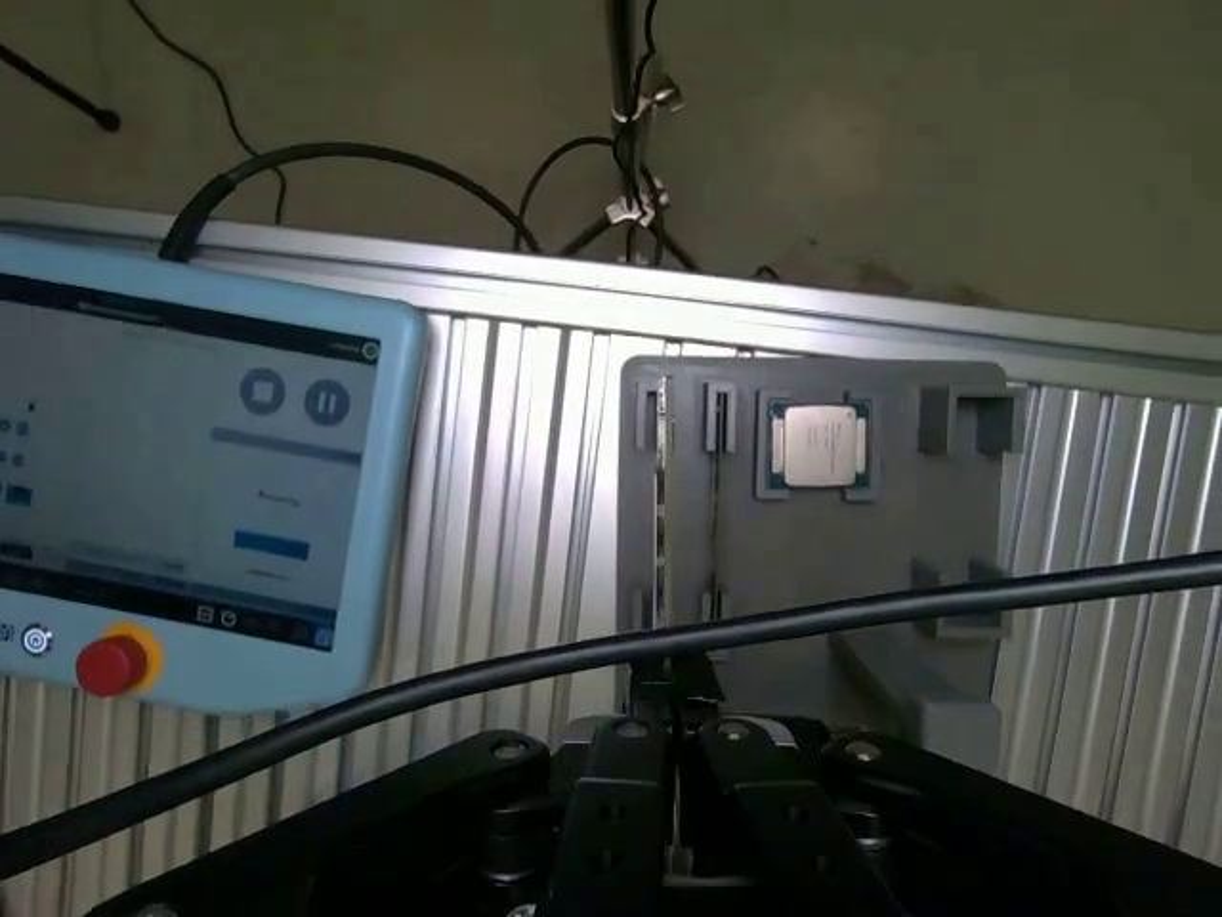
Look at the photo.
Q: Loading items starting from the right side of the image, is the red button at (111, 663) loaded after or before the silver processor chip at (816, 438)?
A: After.
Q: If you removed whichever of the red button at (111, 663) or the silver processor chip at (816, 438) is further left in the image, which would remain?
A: The silver processor chip.
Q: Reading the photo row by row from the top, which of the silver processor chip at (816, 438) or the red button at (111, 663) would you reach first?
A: The silver processor chip.
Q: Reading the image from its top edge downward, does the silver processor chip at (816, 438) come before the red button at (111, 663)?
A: Yes.
